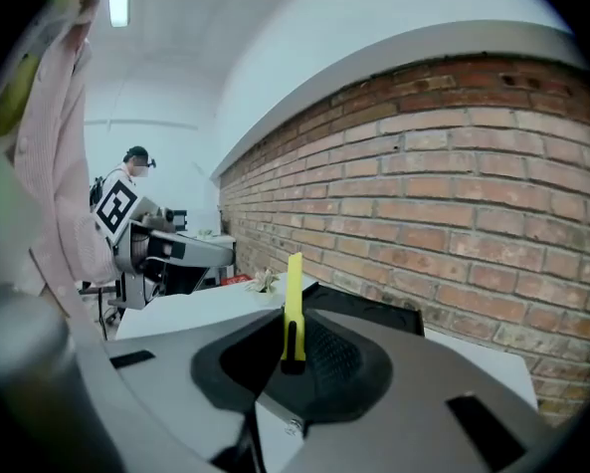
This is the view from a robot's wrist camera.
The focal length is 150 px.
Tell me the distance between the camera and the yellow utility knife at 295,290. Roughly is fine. 119 mm
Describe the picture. A gripper with dark pads holds up a narrow yellow object over a white table beside a brick wall, while a person in a dark cap stands near equipment in the background.
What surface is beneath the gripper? A white tabletop
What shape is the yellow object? Long, narrow and straight
